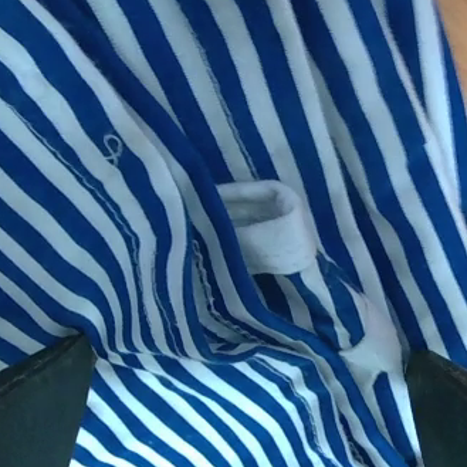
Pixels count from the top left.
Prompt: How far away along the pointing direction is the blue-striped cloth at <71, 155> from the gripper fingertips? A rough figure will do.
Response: 0.01 m

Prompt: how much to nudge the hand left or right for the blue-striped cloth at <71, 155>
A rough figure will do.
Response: left 0.04 m

